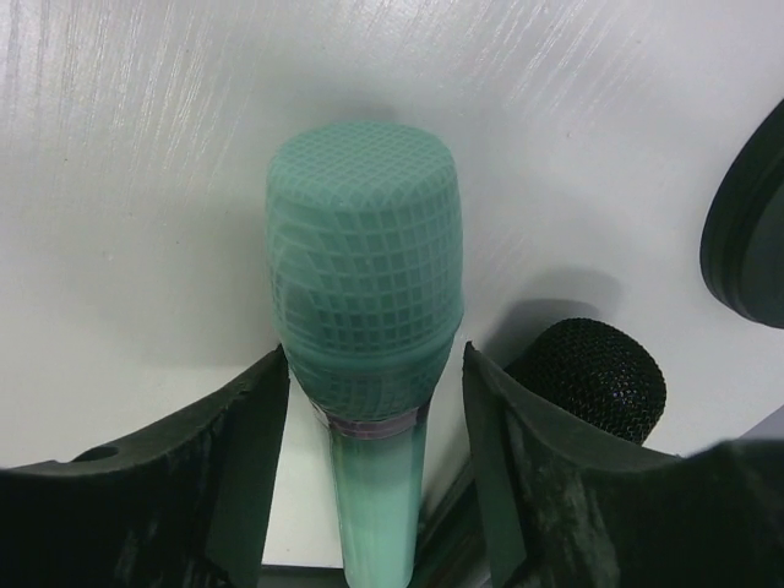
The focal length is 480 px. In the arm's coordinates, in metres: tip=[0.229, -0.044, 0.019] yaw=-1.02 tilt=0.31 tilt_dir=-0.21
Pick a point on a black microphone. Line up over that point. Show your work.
Black microphone: at (583, 366)
Spot straight below the gripper: (375, 360)
Offset right in the image ≈ 0.058 m
Offset up in the image ≈ 0.003 m
Image right, in the arm's axes = (cos(yaw), sin(yaw)) = (cos(-1.02), sin(-1.02)) = (0.523, -0.852)
Image up, in the arm's axes = (-sin(yaw), cos(yaw)) = (0.852, 0.523)
Move = offset right · image right + offset up · image up = 0.058 · (0.523, -0.852) + 0.003 · (0.852, 0.523) = (0.033, -0.048) m
New position = tip + move = (0.229, -0.044) + (0.033, -0.048) = (0.262, -0.092) m
Length of the move = √(0.033² + (-0.048)²) = 0.058 m
Already lined up (within 0.02 m)? 0.058 ≥ 0.02, so no
